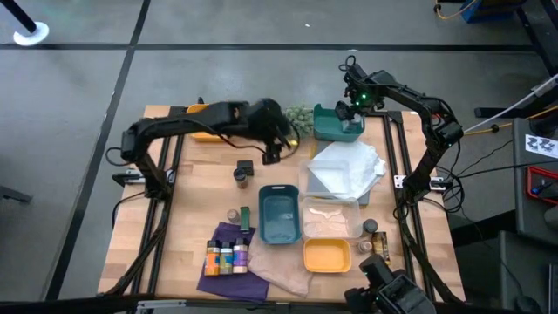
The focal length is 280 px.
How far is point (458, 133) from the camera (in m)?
0.71
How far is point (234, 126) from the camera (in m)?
0.65
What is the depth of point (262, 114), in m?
0.65
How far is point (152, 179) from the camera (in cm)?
87.5
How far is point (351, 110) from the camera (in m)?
1.00
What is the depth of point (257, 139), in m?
0.75
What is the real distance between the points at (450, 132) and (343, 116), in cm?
35.9
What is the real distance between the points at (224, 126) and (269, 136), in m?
0.14
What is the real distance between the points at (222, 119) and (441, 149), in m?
0.56
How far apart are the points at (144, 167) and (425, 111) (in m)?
0.78
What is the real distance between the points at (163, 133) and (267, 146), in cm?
27.4
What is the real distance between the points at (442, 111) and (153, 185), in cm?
87.9
